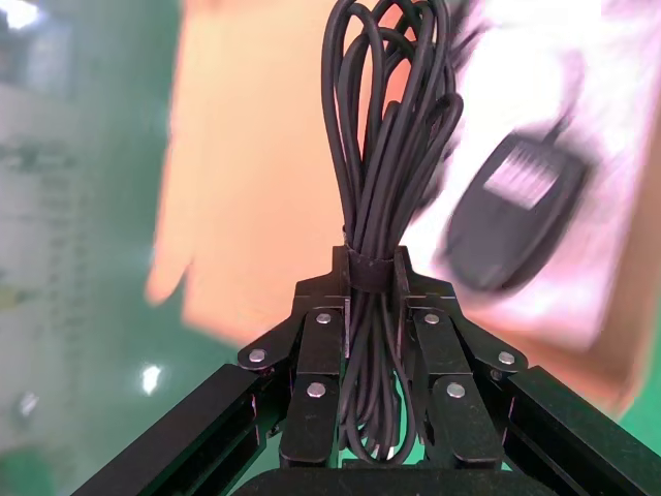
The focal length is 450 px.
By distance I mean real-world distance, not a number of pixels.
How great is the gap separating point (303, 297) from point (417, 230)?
7.03 inches

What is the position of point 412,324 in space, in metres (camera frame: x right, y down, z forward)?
(0.022, 0.021, 0.121)

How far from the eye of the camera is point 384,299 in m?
0.155

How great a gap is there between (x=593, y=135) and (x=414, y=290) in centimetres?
16.5

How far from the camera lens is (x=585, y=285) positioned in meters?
0.238

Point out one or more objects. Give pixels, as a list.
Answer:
- data cable (385,156)

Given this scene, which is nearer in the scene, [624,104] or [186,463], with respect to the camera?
[186,463]

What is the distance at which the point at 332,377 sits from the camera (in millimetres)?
99

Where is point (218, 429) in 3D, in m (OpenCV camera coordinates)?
(-0.023, 0.037, 0.091)

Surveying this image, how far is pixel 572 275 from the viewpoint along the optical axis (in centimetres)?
24.2

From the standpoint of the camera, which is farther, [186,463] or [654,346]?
[654,346]

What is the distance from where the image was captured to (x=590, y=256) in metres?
0.236

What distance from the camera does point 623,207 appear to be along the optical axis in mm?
226

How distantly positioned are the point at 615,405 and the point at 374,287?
0.566 ft

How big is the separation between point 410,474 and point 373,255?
87mm

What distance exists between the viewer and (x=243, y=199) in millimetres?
371

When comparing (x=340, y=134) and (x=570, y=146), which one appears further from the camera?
(x=570, y=146)

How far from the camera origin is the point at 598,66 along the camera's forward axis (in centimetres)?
23.1
